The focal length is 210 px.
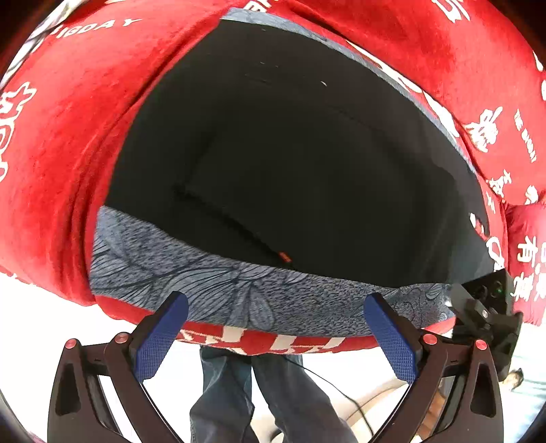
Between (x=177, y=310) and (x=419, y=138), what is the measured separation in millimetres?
312

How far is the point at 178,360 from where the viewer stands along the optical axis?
24.41 inches

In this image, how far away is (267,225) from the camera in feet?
0.433

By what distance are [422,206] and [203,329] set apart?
24.3 cm

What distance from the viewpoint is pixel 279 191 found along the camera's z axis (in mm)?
135

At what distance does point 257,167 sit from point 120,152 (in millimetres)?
100

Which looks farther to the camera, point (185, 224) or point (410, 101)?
point (410, 101)

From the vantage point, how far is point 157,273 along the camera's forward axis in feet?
0.372

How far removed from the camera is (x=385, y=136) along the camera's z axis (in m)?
0.182

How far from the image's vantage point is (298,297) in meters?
0.138

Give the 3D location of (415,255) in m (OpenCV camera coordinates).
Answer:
(0.139, 0.022, 0.173)

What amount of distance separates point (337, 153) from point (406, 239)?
4.06 inches

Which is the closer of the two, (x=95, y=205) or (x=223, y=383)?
(x=95, y=205)

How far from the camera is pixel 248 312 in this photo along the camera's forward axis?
0.427 ft

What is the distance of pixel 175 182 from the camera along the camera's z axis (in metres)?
0.117

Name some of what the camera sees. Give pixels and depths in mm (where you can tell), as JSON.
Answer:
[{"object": "red blanket", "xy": [68, 136]}, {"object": "small orange tag", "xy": [284, 256], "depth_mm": 135}, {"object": "black pants", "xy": [290, 164], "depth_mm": 138}, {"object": "grey leaf-patterned cloth", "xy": [239, 290], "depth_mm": 127}]

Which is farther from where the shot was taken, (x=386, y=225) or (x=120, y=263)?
(x=386, y=225)

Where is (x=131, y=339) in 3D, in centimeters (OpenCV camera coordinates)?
(-5.7, 4.2, 6.1)
